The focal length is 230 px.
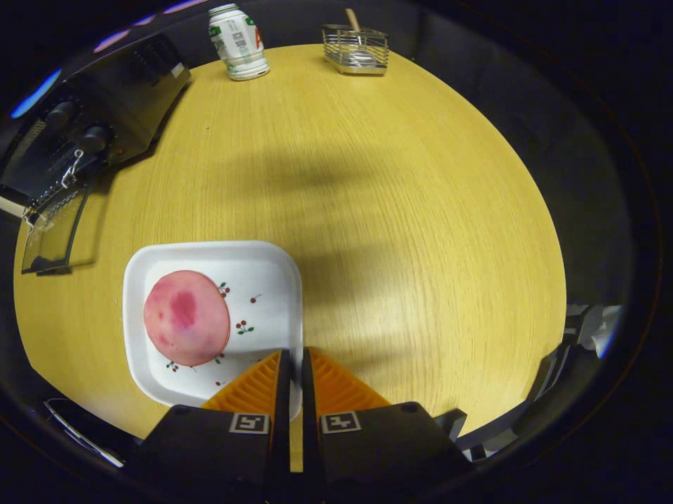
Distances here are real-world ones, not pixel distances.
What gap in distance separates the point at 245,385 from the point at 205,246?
0.114 metres

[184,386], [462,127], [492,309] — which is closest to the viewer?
[184,386]

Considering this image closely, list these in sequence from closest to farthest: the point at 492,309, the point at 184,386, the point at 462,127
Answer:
the point at 184,386
the point at 492,309
the point at 462,127

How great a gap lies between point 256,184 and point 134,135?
0.529ft

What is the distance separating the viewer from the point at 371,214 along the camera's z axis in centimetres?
17.5

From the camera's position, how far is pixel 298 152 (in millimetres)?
186

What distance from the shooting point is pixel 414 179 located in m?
0.184

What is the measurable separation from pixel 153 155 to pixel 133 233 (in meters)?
0.117

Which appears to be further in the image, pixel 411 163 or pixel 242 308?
pixel 411 163

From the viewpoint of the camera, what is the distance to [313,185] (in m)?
0.178

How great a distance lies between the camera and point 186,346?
0.132 m

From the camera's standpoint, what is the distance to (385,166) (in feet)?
0.609

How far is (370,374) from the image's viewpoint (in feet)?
0.483

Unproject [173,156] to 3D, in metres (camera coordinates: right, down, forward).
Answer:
(-0.173, -0.127, 0.186)

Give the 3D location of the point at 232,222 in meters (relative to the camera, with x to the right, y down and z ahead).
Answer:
(-0.082, -0.028, 0.169)

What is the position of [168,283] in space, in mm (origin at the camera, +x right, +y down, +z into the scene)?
(-132, 28, 145)

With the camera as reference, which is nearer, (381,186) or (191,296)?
(191,296)

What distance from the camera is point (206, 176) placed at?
179mm

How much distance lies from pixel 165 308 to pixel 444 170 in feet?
0.916

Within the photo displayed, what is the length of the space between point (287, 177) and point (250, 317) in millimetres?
131

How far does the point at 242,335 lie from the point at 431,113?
327mm

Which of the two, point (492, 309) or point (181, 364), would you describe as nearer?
point (181, 364)

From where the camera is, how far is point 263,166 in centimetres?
18.2
